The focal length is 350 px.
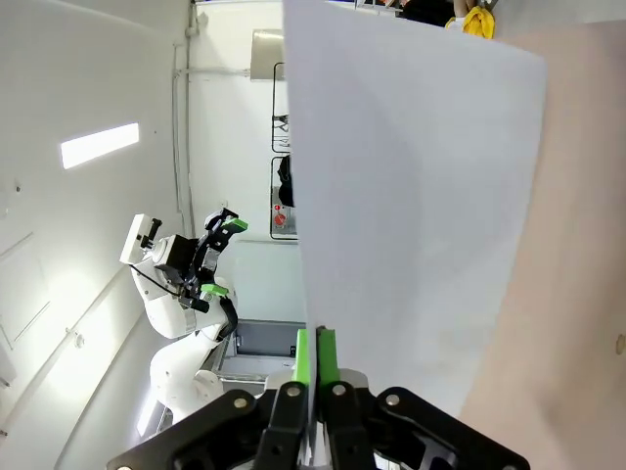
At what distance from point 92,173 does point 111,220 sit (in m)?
0.47

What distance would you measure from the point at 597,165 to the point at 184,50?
429.3cm

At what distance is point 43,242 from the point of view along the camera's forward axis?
5.540 feet

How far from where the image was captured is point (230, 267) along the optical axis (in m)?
4.79

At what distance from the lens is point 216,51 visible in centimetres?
353.8

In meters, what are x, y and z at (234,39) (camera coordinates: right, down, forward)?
(-0.921, -2.345, 3.484)

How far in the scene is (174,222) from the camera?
3.96 m

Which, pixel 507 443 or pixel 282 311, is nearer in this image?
pixel 507 443

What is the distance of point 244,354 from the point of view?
5.55 meters

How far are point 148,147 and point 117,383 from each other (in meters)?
2.23

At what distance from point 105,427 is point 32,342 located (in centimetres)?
108.1

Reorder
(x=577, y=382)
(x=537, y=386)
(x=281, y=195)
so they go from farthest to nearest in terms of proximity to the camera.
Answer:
(x=281, y=195), (x=537, y=386), (x=577, y=382)

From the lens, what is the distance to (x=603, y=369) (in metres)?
0.19

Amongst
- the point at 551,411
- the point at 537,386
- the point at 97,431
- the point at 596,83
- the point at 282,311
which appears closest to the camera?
the point at 596,83

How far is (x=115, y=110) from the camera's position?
8.013 feet

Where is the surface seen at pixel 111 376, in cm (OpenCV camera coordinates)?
(-166.7, 108.0, 241.8)

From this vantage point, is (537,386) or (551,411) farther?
(537,386)

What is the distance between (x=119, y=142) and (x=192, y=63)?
1.64 metres

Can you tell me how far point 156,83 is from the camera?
309.8cm

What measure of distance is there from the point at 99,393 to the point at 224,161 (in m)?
2.94

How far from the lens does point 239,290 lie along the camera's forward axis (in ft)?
16.20

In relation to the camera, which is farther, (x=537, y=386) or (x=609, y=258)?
(x=537, y=386)

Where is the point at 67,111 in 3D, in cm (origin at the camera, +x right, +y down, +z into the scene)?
(-164.9, -89.3, 181.6)
